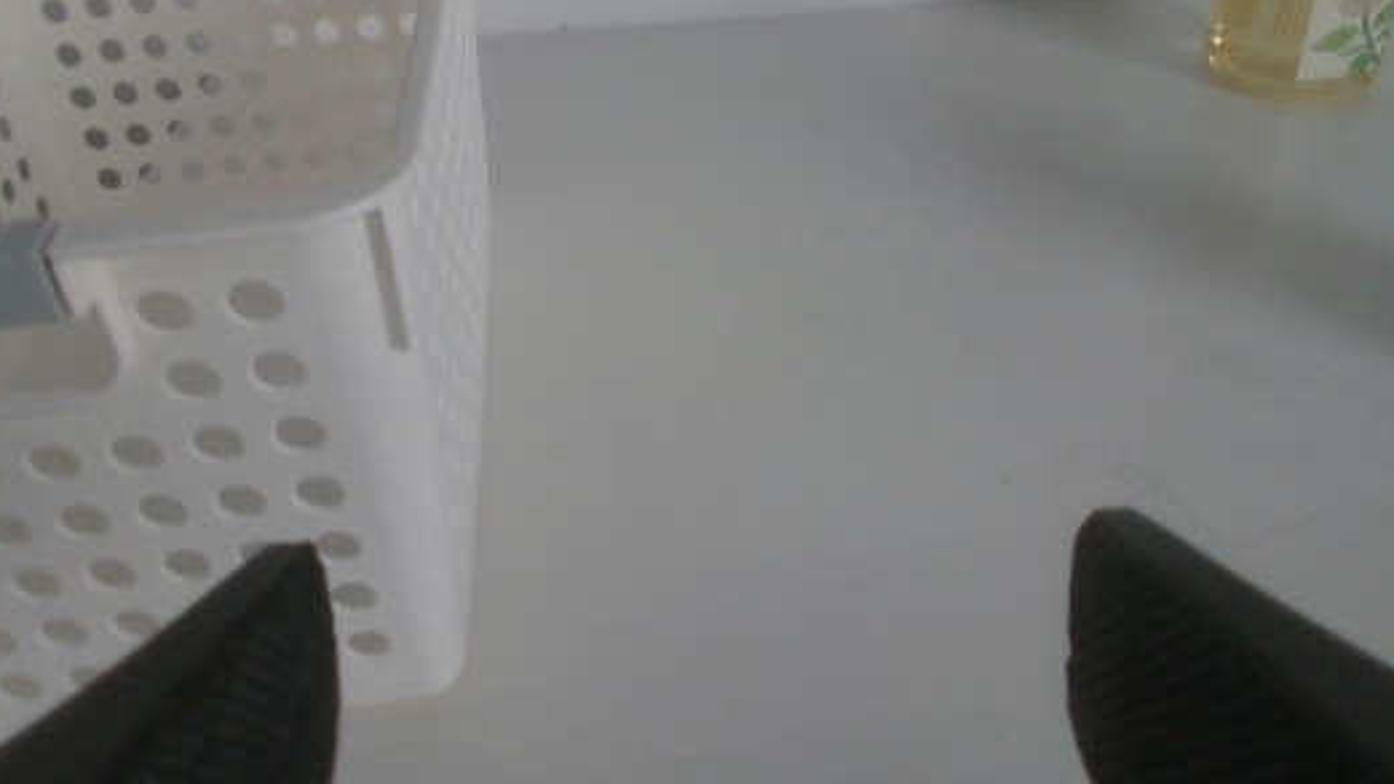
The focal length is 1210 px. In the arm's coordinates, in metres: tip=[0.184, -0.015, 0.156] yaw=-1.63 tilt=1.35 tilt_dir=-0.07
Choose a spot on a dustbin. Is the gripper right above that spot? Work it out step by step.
Dustbin: pixel (220, 223)
Going straight down, the gripper lands: below the image
Gap right in the image ≈ -0.075 m
Gap up in the image ≈ 0.087 m
Image right, in the arm's axes = (cos(yaw), sin(yaw)) = (cos(-1.63), sin(-1.63)) = (-0.059, -0.998)
Image up, in the arm's axes = (-sin(yaw), cos(yaw)) = (0.998, -0.059)
Move = gap right * image right + gap up * image up = -0.075 * (-0.059, -0.998) + 0.087 * (0.998, -0.059) = (0.091, 0.070) m
Goal = tip + move = (0.184, -0.015) + (0.091, 0.070) = (0.275, 0.055) m
Distance to move = sqrt(0.091^2 + 0.070^2) = 0.115 m
Lined up (within 0.02 m)? 0.115 >= 0.02, so no
